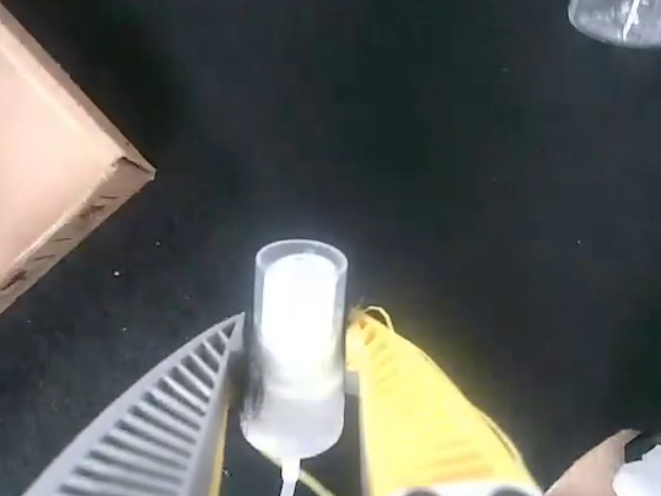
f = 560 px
How far is the point at (87, 62) from me, looking through this camera? [centimetres] Leave out the unit.
Answer:
23.2
distance camera the cardboard box at (17, 186)
[centimetres] Leave out the unit.
Answer:
23.1
In the actual world, the point at (570, 221) is how far from the cardboard box at (17, 186)? [centimetres] Leave out the unit.
Answer:
23.7
what depth is the point at (570, 221) at
[centimetres] Leave out the unit.
Answer:
24.8
What depth does the camera see the point at (356, 117) at? [centimetres] Leave out the unit.
Answer:
24.1
